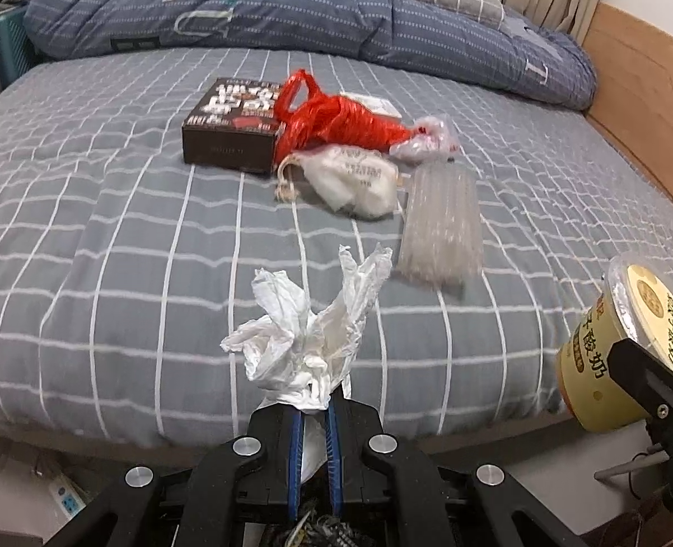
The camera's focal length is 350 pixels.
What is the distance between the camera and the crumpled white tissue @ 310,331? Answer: 107 mm
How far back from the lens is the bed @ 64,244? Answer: 214 mm
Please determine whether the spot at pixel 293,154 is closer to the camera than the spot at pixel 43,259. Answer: no
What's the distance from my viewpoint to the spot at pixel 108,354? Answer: 175 mm
